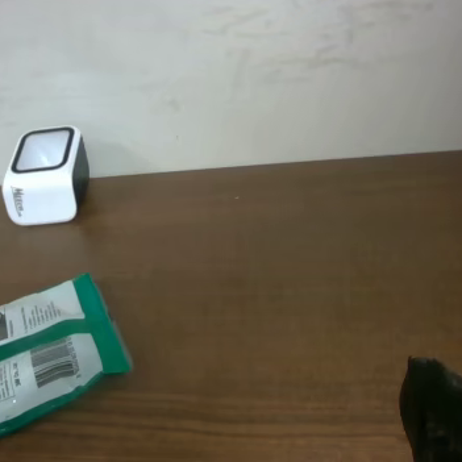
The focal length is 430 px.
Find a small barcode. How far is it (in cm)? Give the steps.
Pixel: (54, 363)
Edge pixels: (33, 369), (73, 355)
Span in pixels = sqrt((73 - 33)**2 + (369 - 355)**2) = 42 px
Physical span ~ 3.0 cm
Distance from the camera = focal length * physical span / span in pixels = 430 * 3.0 / 42 = 30.7 cm
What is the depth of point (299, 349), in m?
0.313
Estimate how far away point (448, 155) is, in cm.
55.9
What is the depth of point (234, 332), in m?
0.336
